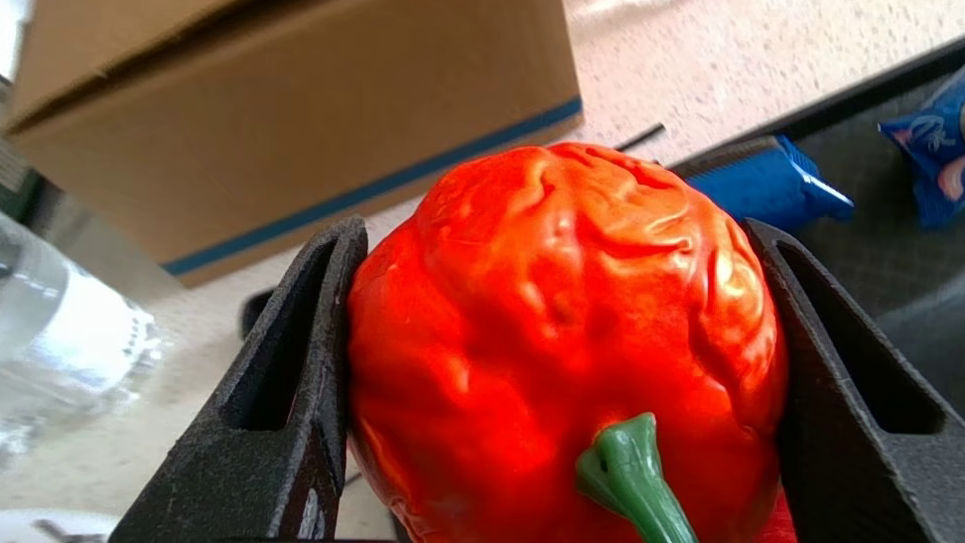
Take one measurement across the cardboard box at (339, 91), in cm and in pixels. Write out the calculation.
Actual span: about 29.3 cm
Edges: (16, 91), (578, 91)
Span in pixels = 578 - 16 = 562 px
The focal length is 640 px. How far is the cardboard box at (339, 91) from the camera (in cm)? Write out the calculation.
Distance from the camera = focal length * actual span / span in pixels = 640 * 29.3 / 562 = 33.4 cm
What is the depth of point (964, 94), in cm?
29.5
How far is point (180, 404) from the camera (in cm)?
37.3
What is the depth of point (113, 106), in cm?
30.3
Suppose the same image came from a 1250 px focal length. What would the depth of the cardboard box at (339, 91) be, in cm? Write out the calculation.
Distance from the camera = focal length * actual span / span in pixels = 1250 * 29.3 / 562 = 65.2 cm
